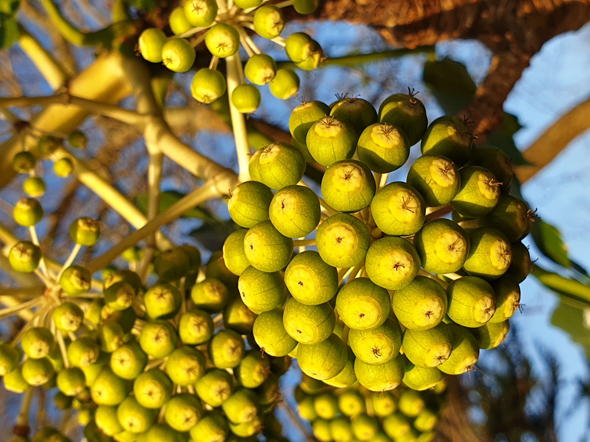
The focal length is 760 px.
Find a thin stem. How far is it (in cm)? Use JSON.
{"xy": [238, 119], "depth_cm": 12.6}
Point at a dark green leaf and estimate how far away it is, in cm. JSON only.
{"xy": [449, 84], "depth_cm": 15.9}
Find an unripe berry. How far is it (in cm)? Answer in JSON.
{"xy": [208, 85], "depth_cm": 11.6}
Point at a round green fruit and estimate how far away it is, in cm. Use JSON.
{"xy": [392, 263], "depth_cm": 9.8}
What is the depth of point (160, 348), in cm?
11.7
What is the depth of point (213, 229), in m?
0.164
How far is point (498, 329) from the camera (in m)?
0.110
